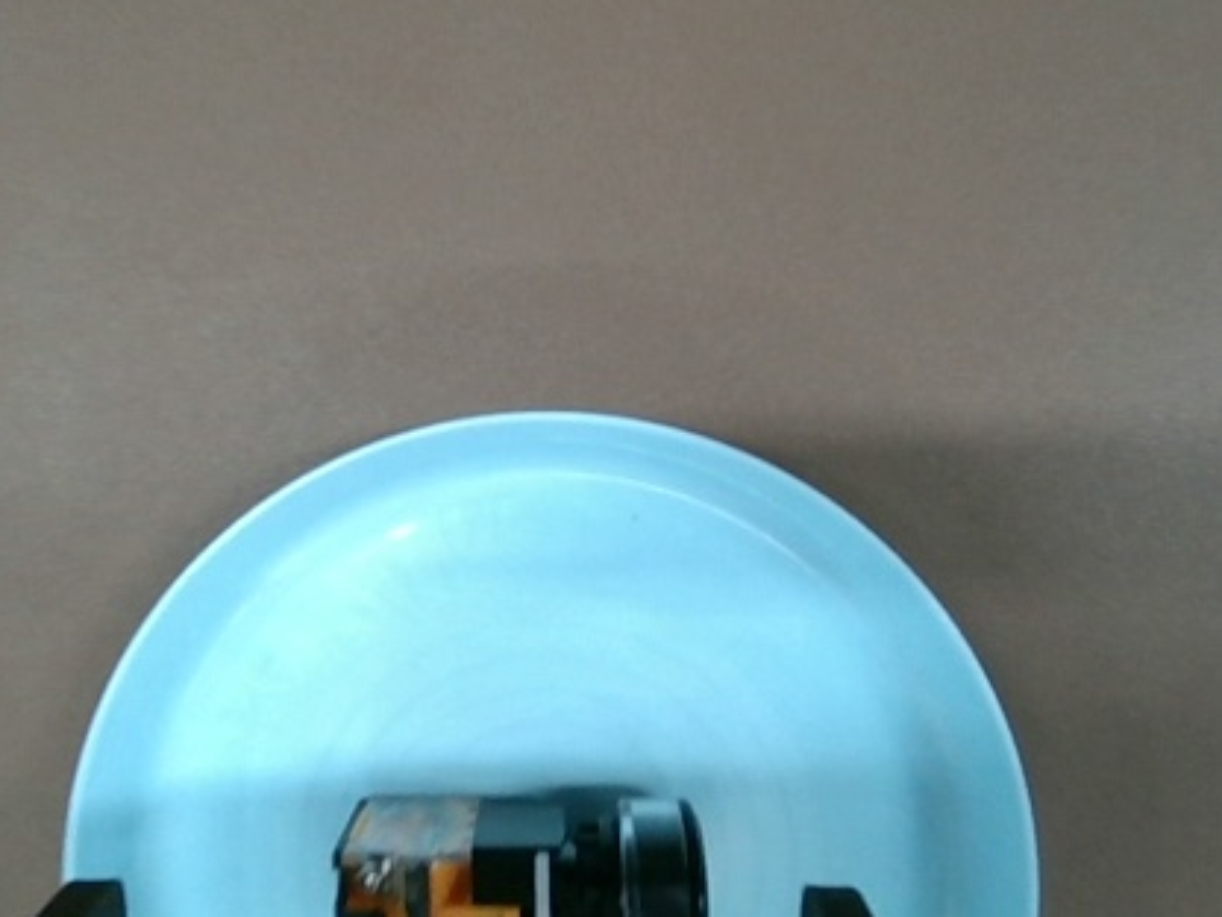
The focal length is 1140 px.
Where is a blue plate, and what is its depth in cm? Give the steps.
Position in the image: (536, 601)
Edge pixels: (71, 812), (1029, 812)
Size in pixels = 1029 - 71 = 958 px
Physical size ≈ 18.5 cm
Depth = focal length × physical size / size in pixels = 1140 × 18.5 / 958 = 22.0 cm
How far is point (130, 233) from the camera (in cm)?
23.3
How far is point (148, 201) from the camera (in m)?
0.232
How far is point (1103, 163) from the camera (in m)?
0.228
